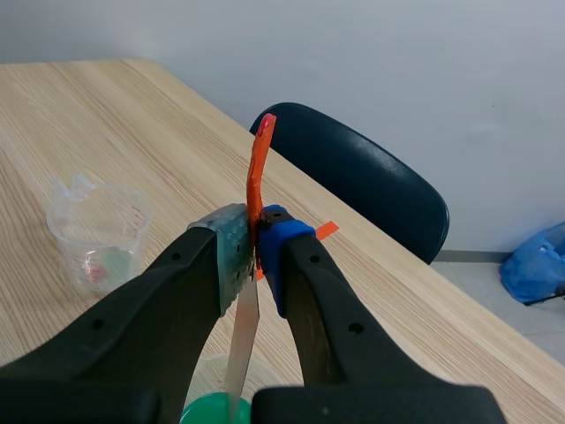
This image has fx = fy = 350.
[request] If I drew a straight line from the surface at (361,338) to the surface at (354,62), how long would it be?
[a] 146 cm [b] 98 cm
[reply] b
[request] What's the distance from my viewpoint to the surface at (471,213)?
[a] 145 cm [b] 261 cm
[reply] a
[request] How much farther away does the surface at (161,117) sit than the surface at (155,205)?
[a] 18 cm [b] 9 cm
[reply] a
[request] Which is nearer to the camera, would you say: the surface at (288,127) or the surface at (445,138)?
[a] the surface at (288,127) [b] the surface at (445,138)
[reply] a
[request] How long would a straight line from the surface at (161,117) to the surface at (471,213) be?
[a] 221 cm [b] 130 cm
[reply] b
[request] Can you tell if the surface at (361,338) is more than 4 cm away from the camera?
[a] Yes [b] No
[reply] a
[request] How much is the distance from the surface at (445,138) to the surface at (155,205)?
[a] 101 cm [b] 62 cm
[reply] a
